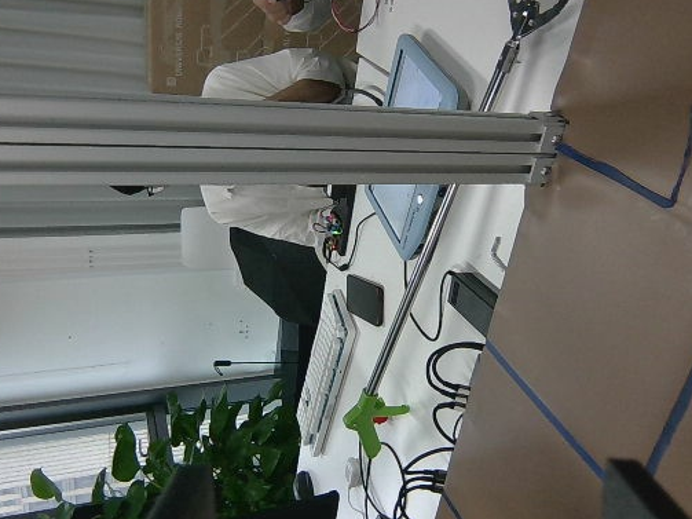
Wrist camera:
Which sits in front relative to the camera, the point at (301,226) or the point at (545,424)?
point at (545,424)
How far from the camera would you say the point at (559,57) is? Use cm. Digits only.
70.0
How much greater is the camera distance to the point at (475,486) than to the point at (85,174)? Use cm. Digits only.
31.5
What's the spatial distance between the point at (618,183) and the point at (365,83)? Use cm. Digits only.
73.9
depth of the point at (618,183)
Use cm. Digits only.
53.2
Tell me how far into the scene the point at (365,83) sits, measured from the camera. Use cm. Digits only.
119.4
